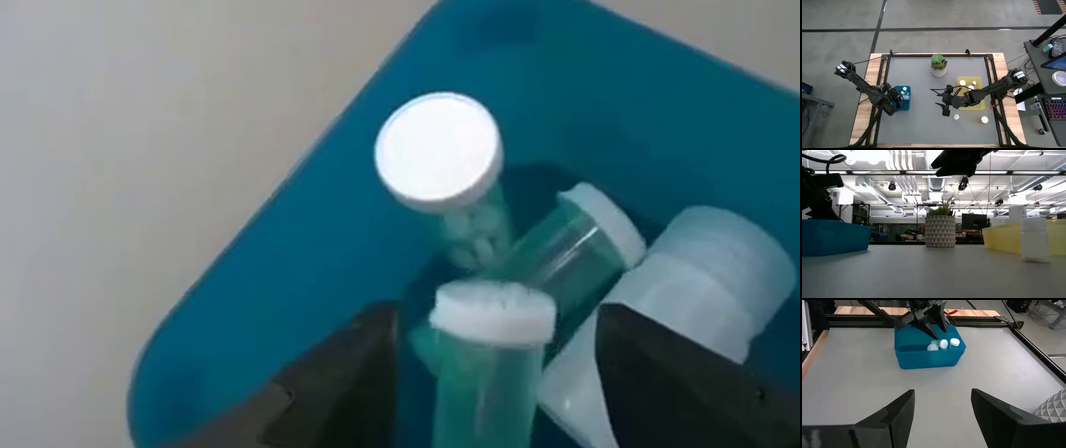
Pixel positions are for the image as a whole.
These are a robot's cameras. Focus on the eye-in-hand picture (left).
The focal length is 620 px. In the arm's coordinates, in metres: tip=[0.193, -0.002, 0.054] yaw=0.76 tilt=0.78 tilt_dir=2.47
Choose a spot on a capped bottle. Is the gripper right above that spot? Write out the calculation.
Capped bottle: at (485, 394)
Going straight down, the gripper lands at: (508, 357)
Gap right in the image ≈ -0.005 m
Gap up in the image ≈ -0.007 m
Image right, in the arm's axes = (cos(yaw), sin(yaw)) = (cos(0.76), sin(0.76)) = (0.725, 0.689)
Image up, in the arm's axes = (-sin(yaw), cos(yaw)) = (-0.689, 0.725)
Move = gap right × image right + gap up × image up = -0.005 × (0.725, 0.689) + (-0.007) × (-0.689, 0.725) = (0.001, -0.009) m
New position = tip + move = (0.193, -0.002) + (0.001, -0.009) = (0.194, -0.011) m
Length of the move = √(0.001² + (-0.009)²) = 0.009 m
Lined up (within 0.02 m)? 0.009 < 0.02, so yes
